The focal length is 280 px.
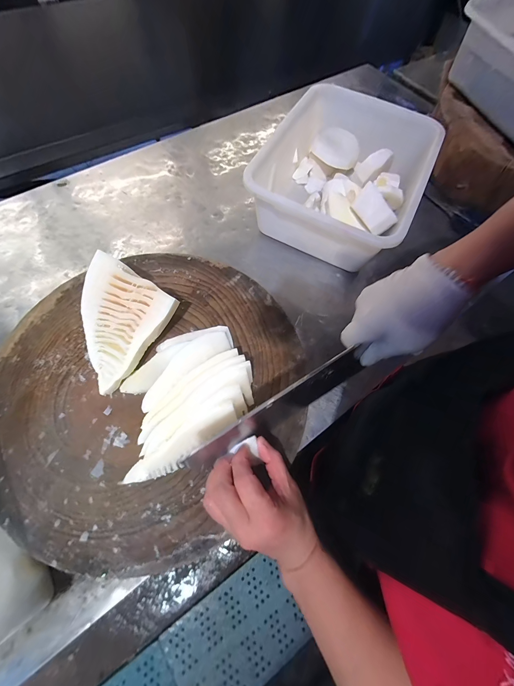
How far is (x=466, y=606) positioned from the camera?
0.148 m

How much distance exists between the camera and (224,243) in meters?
0.601

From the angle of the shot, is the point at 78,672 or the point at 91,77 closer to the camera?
the point at 78,672

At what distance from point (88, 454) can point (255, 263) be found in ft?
1.466

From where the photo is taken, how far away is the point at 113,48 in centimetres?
99.3

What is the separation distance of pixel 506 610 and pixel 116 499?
330 millimetres

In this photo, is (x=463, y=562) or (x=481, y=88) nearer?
(x=463, y=562)

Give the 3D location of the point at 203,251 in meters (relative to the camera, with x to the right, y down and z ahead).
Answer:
(-0.116, -0.196, 0.594)

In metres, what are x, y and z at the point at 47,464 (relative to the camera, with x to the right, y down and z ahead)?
(-0.240, 0.139, 0.317)

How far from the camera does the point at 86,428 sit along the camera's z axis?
33.5 centimetres

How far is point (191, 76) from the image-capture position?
98.8cm

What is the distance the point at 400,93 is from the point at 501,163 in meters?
0.451

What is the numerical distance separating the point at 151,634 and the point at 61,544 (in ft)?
3.204

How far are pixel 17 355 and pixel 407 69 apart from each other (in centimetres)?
120.9

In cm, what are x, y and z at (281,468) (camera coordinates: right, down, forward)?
(2.6, 13.1, 28.9)

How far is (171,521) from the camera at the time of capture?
0.301 meters

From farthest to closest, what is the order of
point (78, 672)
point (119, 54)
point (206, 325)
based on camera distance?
point (119, 54), point (78, 672), point (206, 325)

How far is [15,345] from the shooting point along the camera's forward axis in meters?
0.372

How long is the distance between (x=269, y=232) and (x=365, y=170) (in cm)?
24.6

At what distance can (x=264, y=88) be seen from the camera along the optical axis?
1065mm

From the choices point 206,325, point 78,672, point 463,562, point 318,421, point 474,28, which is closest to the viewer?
point 463,562

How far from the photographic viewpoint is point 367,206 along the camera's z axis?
0.485 metres

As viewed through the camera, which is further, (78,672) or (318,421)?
(78,672)
